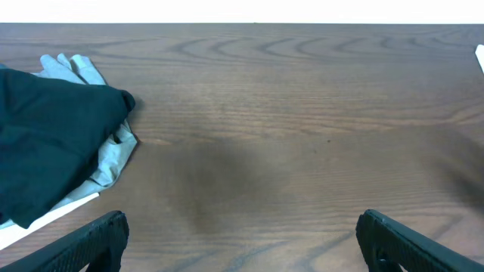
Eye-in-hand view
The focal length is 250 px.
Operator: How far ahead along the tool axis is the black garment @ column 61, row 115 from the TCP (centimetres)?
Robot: That'd be 22.5 centimetres.
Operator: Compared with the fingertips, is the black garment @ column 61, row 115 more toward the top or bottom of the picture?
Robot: The black garment @ column 61, row 115 is nearer the top of the picture than the fingertips.
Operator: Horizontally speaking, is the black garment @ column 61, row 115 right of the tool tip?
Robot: no
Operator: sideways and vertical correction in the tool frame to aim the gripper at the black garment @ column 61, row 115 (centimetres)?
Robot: The gripper should go 23.8 centimetres to the left and 4.3 centimetres down.
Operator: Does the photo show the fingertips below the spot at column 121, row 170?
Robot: Yes.
